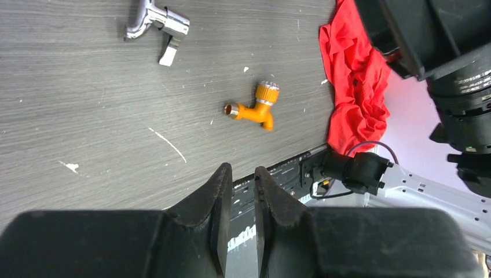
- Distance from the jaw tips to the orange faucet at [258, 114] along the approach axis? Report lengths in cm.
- 22.3 cm
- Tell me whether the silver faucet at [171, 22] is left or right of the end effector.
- Left
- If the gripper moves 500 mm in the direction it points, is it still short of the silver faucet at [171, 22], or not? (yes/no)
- No
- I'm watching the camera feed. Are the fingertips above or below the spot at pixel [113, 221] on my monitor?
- Above
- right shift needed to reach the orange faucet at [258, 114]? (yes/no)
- Yes
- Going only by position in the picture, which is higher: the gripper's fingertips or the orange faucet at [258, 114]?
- The orange faucet at [258, 114]
